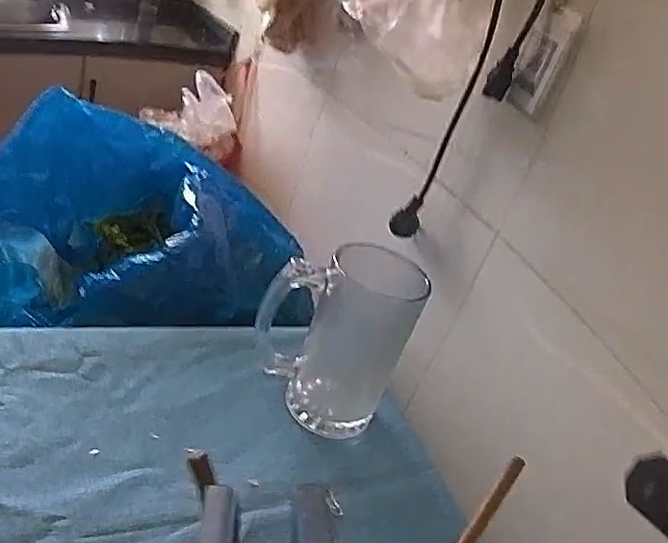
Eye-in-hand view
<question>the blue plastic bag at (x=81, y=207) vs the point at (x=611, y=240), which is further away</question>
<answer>blue plastic bag at (x=81, y=207)</answer>
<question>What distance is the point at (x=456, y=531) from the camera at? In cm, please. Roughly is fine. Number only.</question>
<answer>45</answer>
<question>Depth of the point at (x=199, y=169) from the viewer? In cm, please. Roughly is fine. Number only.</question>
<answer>73</answer>
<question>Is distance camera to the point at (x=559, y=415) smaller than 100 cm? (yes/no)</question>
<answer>yes</answer>
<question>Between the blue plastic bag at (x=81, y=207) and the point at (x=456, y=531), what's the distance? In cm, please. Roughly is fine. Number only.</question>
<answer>59</answer>
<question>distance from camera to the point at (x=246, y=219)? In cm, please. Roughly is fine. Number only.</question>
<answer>74</answer>
